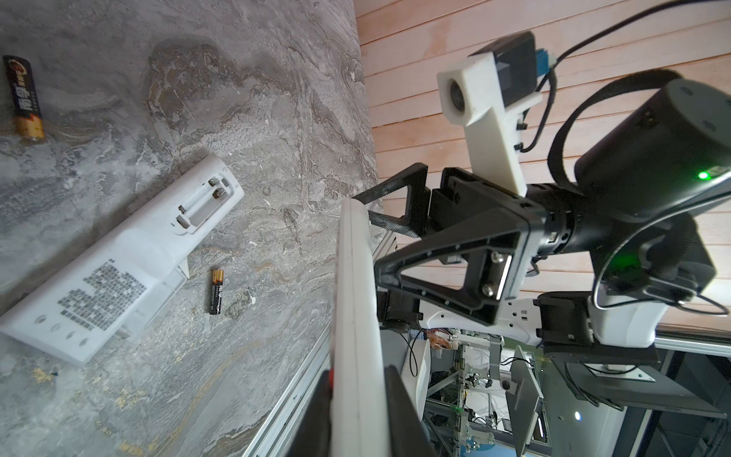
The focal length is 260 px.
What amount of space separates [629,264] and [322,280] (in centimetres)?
37.8

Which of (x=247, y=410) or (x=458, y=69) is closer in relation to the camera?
(x=458, y=69)

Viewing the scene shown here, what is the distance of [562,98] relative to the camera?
55.2 centimetres

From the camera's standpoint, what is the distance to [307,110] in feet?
1.355

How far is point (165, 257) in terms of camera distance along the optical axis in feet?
0.685

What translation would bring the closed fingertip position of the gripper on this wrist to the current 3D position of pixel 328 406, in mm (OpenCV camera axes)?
(-8, -5, -21)

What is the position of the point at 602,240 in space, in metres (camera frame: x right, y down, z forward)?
(0.191, 0.003, 0.199)

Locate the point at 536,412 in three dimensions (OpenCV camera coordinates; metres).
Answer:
(0.456, 0.420, 0.651)

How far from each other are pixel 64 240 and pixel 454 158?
71.4 centimetres

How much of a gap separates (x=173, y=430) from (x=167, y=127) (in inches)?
10.15

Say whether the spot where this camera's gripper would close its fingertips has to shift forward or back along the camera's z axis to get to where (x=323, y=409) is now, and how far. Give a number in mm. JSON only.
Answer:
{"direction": "back", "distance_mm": 21}

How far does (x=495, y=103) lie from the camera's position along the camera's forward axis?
0.148 meters

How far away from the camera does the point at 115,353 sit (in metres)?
0.196

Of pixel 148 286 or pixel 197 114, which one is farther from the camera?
pixel 197 114

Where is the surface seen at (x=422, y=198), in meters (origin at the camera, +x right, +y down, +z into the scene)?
(0.061, -0.032, 0.240)

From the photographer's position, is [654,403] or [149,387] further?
[654,403]

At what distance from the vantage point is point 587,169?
0.177 meters

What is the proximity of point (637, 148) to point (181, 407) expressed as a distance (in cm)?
39.4

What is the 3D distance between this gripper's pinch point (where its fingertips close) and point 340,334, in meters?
0.019

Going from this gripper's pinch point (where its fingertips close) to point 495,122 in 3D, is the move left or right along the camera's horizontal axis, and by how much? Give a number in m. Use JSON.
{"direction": "right", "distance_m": 0.084}

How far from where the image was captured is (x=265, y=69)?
0.334 meters

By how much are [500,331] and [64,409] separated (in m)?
0.522

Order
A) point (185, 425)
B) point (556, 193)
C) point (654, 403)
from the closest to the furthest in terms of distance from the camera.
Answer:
point (556, 193), point (185, 425), point (654, 403)

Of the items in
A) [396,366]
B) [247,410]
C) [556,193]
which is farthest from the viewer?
[396,366]

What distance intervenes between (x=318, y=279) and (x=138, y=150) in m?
0.291

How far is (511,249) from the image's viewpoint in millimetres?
133

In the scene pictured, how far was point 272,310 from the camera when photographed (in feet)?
1.129
